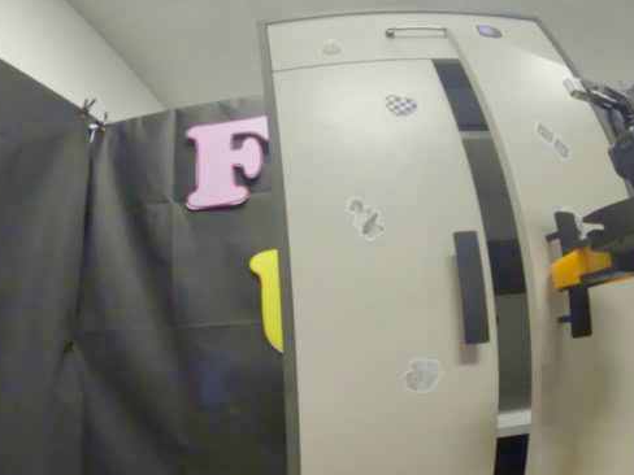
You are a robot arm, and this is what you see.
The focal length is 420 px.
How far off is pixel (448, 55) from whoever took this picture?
Approximately 64.2 cm.
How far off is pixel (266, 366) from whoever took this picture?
Approximately 109.2 cm.
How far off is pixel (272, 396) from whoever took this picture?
Approximately 106.8 cm.
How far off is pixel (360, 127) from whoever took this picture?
Approximately 61.7 cm.
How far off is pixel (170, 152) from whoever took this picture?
Approximately 132.1 cm.
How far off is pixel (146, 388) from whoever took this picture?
Approximately 103.7 cm.
